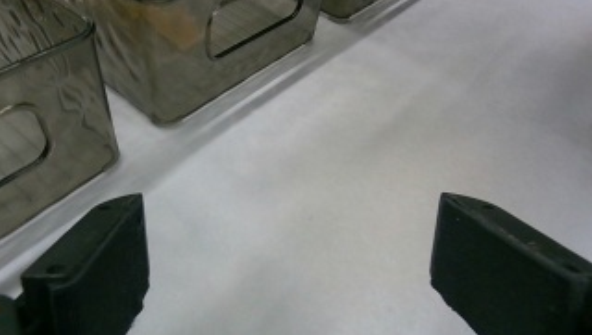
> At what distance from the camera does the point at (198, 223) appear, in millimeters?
~191 mm.
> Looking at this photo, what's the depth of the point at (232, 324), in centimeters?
~16.2 cm.
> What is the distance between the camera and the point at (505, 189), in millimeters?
~242 mm.
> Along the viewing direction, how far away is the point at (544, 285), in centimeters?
~7.2 cm.
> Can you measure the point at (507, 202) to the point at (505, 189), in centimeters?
~1.0 cm.
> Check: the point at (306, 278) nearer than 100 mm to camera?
No.
